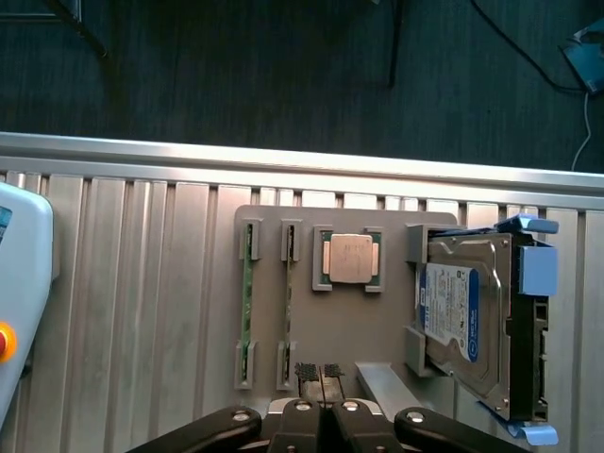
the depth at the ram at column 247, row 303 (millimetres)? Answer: 330 mm
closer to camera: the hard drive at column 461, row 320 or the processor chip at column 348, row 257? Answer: The hard drive
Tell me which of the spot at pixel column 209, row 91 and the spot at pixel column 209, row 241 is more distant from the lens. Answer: The spot at pixel column 209, row 91
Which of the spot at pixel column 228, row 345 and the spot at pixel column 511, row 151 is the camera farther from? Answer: The spot at pixel column 511, row 151
